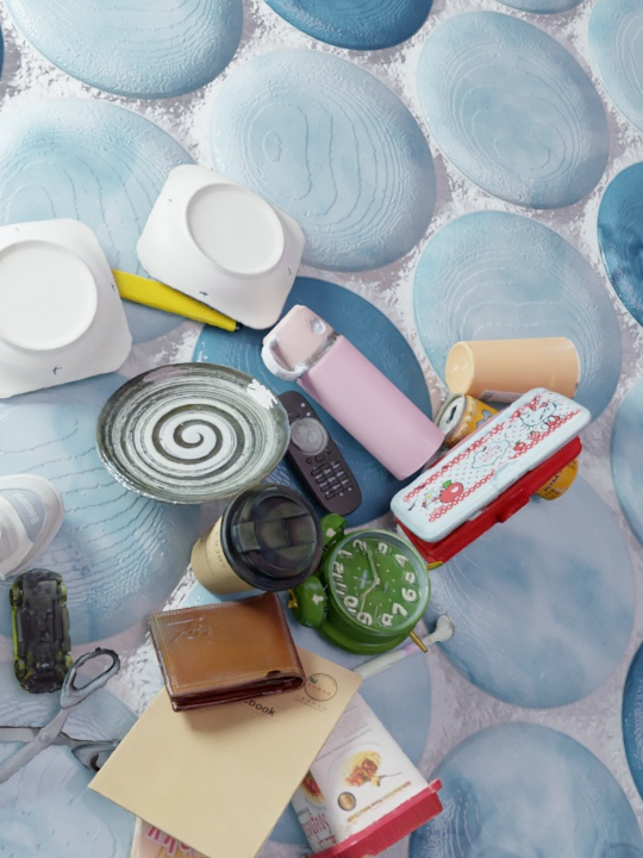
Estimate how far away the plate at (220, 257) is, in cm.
110.3
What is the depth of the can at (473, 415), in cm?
113.6
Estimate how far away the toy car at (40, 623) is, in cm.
92.9
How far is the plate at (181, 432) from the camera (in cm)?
100.5
